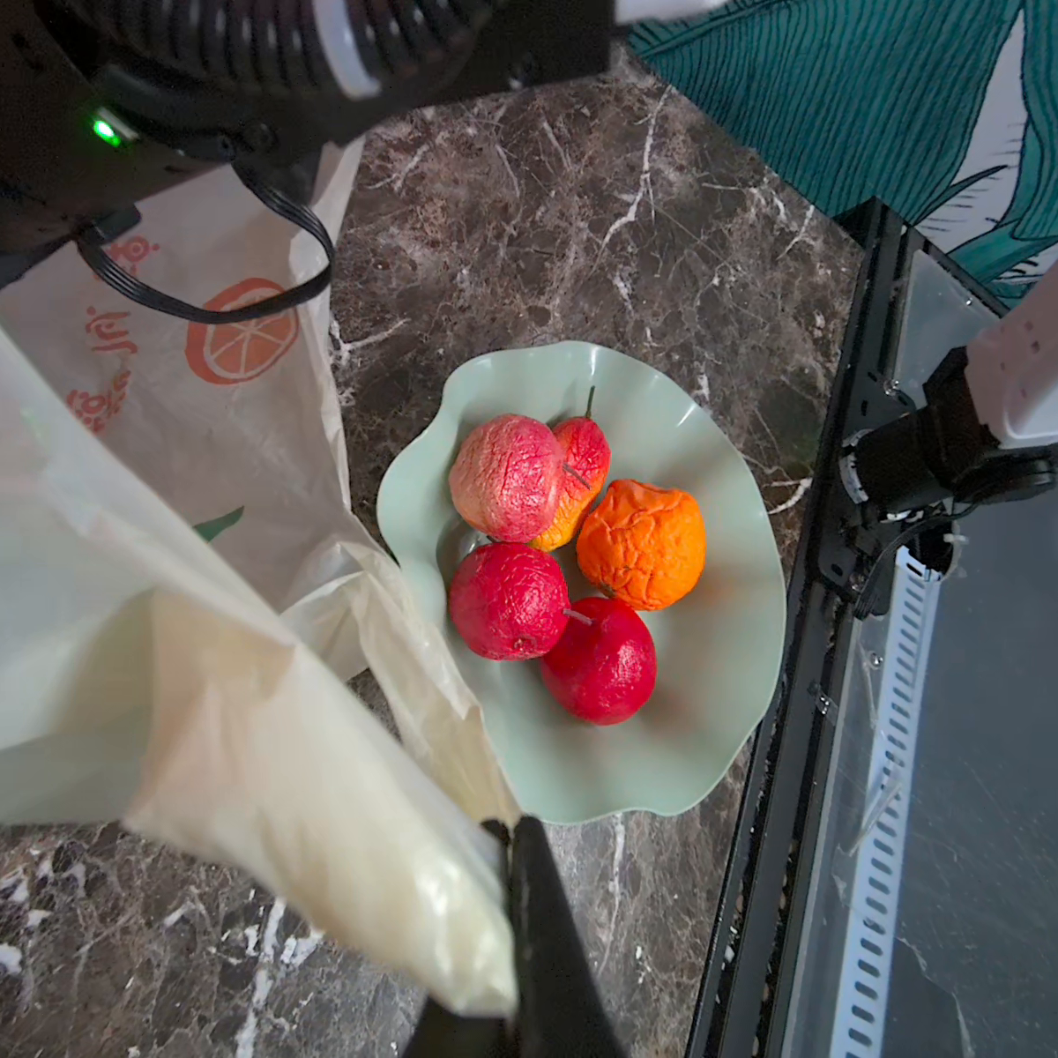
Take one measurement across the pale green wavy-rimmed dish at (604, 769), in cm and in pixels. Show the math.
Actual size ≈ 22.8 cm
Opposite edges: (490, 354), (712, 789)
Size in the image = √((712 − 490)² + (789 − 354)²) = 488 px
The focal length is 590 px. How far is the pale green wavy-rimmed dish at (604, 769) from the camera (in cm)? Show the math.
Depth = focal length × actual size / size in the image = 590 × 22.8 / 488 = 27.6 cm
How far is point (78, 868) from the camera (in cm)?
23.7
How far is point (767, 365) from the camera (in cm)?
47.1
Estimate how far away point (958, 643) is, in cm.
46.3
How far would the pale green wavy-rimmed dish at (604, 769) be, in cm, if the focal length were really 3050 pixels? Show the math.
Depth = focal length × actual size / size in the image = 3050 × 22.8 / 488 = 142.5 cm
